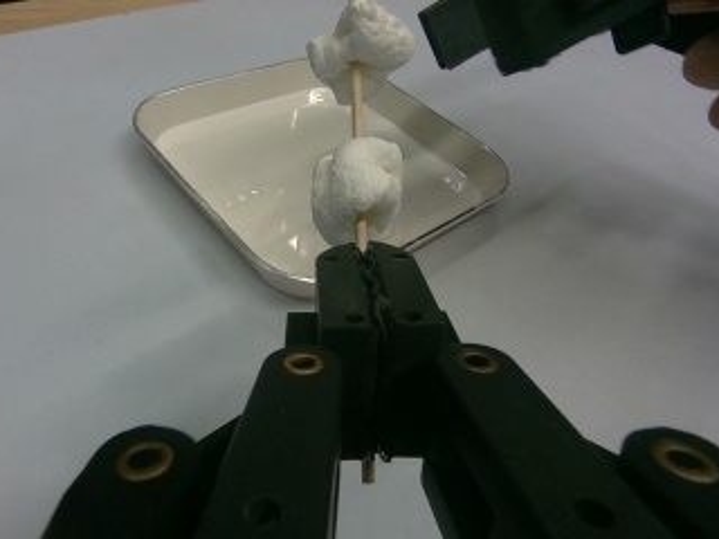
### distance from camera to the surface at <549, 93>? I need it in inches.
Looks like 14.6 inches.

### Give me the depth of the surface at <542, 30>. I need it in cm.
The surface at <542, 30> sits about 13.0 centimetres away.

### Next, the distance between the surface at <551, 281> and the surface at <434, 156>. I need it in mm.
About 96 millimetres apart.

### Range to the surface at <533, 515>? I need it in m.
Somewhere near 0.049 metres.

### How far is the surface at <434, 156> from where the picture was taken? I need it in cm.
Depth: 28.1 centimetres.

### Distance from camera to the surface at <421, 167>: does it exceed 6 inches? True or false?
True

